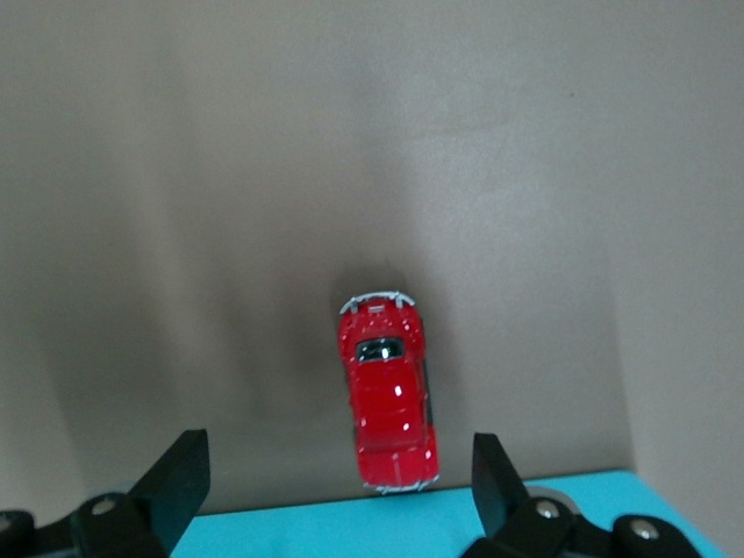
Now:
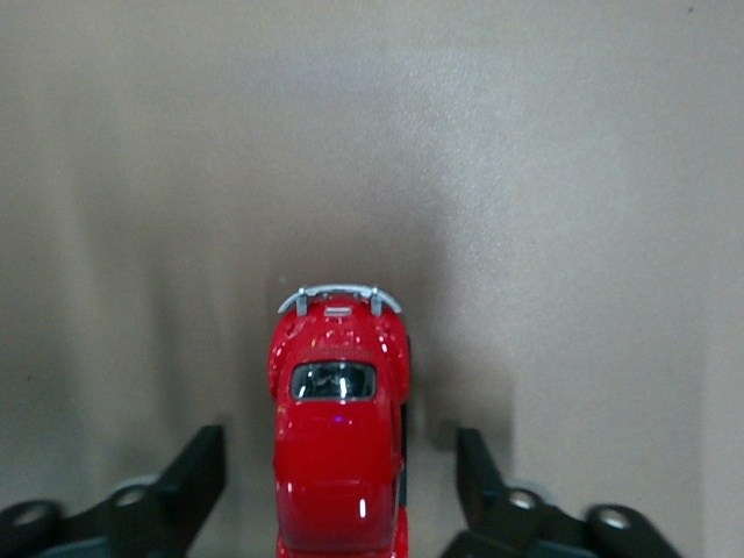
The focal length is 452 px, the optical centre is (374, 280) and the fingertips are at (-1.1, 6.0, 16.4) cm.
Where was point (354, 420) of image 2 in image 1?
[394, 369]
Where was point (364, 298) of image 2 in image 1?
[391, 298]
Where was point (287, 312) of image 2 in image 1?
[346, 312]
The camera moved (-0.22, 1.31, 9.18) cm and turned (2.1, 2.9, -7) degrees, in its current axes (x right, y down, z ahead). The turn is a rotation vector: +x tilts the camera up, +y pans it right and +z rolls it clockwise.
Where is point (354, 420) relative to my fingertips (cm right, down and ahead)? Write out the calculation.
Match in image 1: (394, 369)
Lens distortion: small
Corrected for the turn = (394, 369) rotated by (-2.1, -2.9, 7) degrees = (359, 387)
Disparity in y = 387 - 420 = -33 px
Pixels from centre = 387 - 280 = 107 px
Depth = (focal length · move down - pixels from centre · move ahead) / disparity = (452 · 1.31 - 107 · 9.18) / (-33) = (592.12 - 982.26) / (-33) = -390.14 / (-33) = 11.8 cm
Right of the camera = (x - centre x) · depth / focal length = (354 - 374) · 11.8 / 452 = -0.5 cm
Down from the camera = (y - centre y) · depth / focal length = (420 - 280) · 11.8 / 452 = 3.7 cm
Offset = (right, down, depth) - fingertips = (-0.5, 3.7, 11.8) - (-1.1, 6.0, 16.4) = (0.6, -2.3, -4.6) cm
Would closing now pinch that exact spot? no
